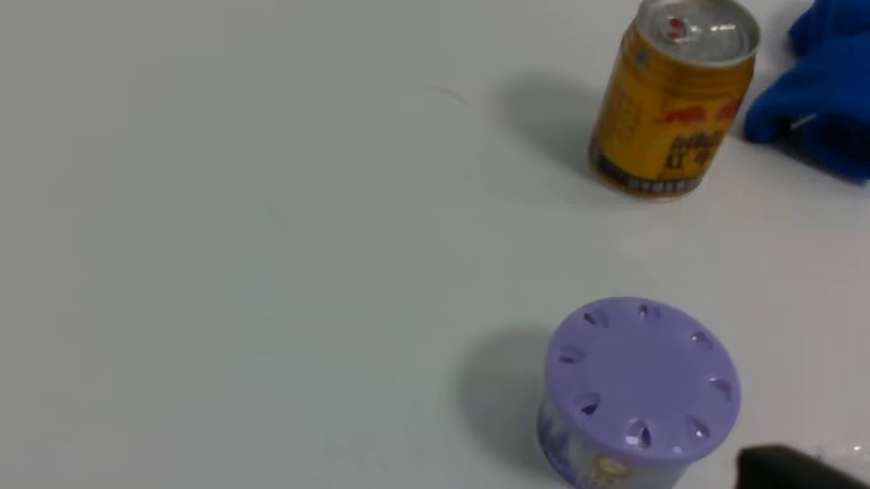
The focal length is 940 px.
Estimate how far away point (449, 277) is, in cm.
47.6
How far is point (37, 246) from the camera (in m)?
0.464
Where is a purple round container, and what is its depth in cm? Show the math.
Location: (638, 396)
Edges: (554, 469), (700, 324)
Span in pixels = √((700 − 554)² + (469 − 324)²) = 206 px
Actual span ≈ 8.7 cm
Distance from the camera = focal length × actual span / span in pixels = 940 × 8.7 / 206 = 39.7 cm
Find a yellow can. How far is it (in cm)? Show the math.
Location: (672, 93)
Edges: (612, 71), (737, 113)
Span in pixels = √((737 − 612)² + (113 − 71)²) = 132 px
Actual span ≈ 6.6 cm
Distance from the camera = focal length × actual span / span in pixels = 940 × 6.6 / 132 = 47.0 cm
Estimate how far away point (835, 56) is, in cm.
51.9
